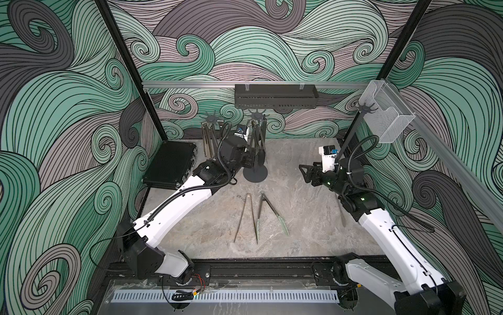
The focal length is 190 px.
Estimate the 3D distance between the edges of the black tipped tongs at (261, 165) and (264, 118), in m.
0.23
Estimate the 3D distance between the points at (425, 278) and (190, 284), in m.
0.72
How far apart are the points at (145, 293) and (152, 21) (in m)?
1.06
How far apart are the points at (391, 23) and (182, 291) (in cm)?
135.3
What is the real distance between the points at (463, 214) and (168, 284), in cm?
104.1
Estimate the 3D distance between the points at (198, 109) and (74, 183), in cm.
67.3
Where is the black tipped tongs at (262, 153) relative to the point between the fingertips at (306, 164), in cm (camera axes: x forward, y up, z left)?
10.6, 4.2, 17.0
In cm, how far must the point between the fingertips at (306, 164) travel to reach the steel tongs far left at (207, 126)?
41.9
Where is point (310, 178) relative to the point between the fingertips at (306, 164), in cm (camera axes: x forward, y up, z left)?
-8.0, -4.6, 1.1
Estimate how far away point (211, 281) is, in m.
0.74
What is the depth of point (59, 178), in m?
0.57
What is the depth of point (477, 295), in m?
0.57
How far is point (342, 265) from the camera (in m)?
0.66
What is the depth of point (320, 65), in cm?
91.7
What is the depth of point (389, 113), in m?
0.79
